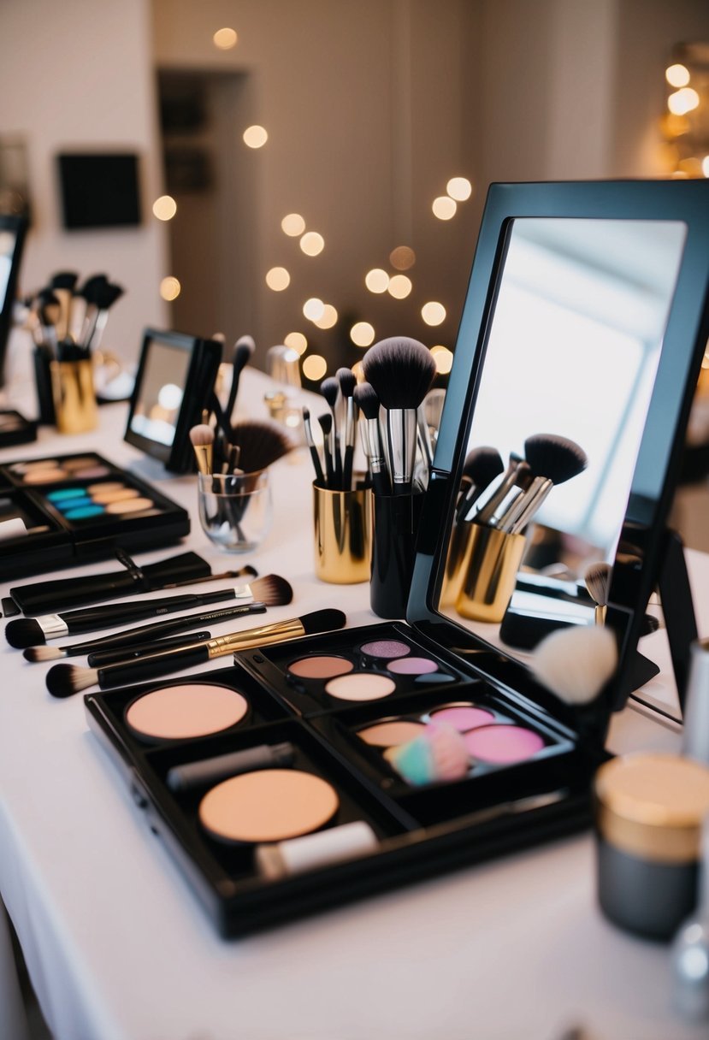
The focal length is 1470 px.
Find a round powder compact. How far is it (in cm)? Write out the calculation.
Pixel: (268, 806)
Opposite edges: (198, 813), (338, 798)
Span in the image = √((338 - 198)² + (813 - 798)²) = 141 px
True span ≈ 6.2 cm
Depth = focal length × true span / span in the image = 1470 × 6.2 / 141 = 64.6 cm
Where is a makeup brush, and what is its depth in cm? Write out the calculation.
Pixel: (188, 653)
Opposite edges: (47, 687), (346, 617)
Span in the image = √((346 - 47)² + (687 - 617)²) = 307 px
True span ≈ 16.4 cm
Depth = focal length × true span / span in the image = 1470 × 16.4 / 307 = 78.5 cm
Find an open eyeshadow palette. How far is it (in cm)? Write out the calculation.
Pixel: (333, 773)
Opposite edges: (126, 777), (596, 765)
Span in the image = √((596 - 126)² + (777 - 765)²) = 470 px
True span ≈ 21.2 cm
Depth = focal length × true span / span in the image = 1470 × 21.2 / 470 = 66.3 cm
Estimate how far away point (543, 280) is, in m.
0.754
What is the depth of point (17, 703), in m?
0.757
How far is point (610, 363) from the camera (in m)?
0.711
